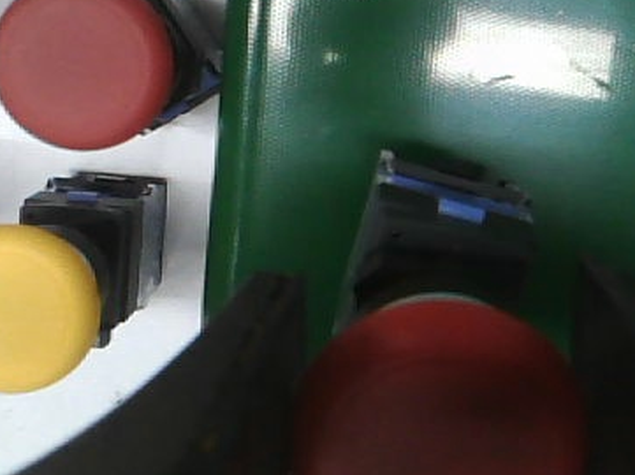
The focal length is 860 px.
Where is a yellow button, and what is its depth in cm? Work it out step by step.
Position in the image: (9, 298)
Opposite edges: (11, 226), (11, 391)
Size in the image = 391 - 226 = 165 px
Physical size ≈ 3.7 cm
Depth = focal length · physical size / size in the image = 860 · 3.7 / 165 = 19.3 cm
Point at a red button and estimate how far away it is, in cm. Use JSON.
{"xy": [85, 64], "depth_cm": 18.5}
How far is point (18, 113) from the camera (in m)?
0.186
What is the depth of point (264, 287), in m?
0.116
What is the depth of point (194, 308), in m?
0.269
